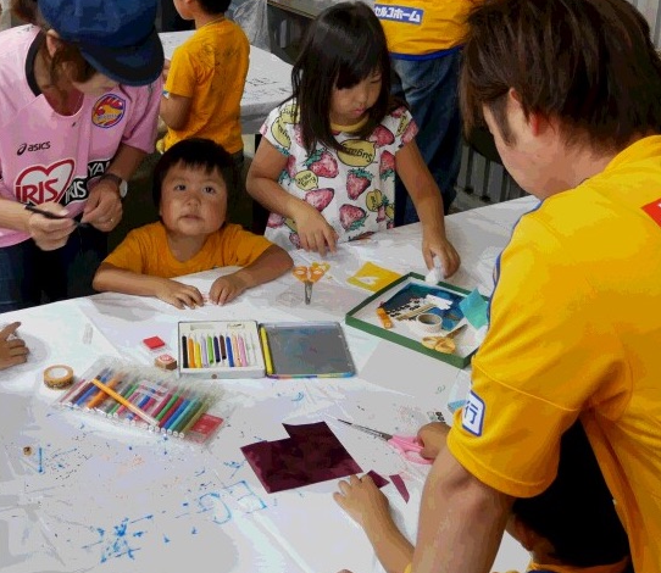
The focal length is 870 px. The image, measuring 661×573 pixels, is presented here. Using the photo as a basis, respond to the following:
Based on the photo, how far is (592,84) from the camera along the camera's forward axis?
3.23ft

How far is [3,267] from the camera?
2.00 meters

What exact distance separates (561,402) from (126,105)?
1.43 meters

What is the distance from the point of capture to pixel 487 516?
0.93 m

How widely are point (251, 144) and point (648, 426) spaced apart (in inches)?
152

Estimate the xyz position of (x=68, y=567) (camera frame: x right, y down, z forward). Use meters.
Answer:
(-0.35, 0.37, 1.16)

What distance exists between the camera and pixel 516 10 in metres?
1.02

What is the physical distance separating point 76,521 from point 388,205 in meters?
1.41

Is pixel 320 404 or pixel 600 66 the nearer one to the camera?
pixel 600 66

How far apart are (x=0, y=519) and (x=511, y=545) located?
2.37 feet

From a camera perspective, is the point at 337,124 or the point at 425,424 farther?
the point at 337,124

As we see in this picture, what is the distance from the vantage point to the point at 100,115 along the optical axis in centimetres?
194

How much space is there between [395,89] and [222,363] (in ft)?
7.58

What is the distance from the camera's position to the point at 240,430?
1.45 metres

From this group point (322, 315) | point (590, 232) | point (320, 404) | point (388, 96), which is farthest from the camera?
point (388, 96)

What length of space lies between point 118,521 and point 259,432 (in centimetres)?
29

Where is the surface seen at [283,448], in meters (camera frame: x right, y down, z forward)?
(-0.08, 0.26, 1.40)

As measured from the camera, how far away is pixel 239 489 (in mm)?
1317

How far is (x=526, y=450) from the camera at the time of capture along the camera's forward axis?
0.87 m

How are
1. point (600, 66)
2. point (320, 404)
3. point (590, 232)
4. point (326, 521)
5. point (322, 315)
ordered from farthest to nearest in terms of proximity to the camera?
point (322, 315) > point (320, 404) > point (326, 521) > point (600, 66) > point (590, 232)

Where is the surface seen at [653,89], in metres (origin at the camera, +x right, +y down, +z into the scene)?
(0.39, -0.24, 1.03)

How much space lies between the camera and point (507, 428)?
2.84 ft
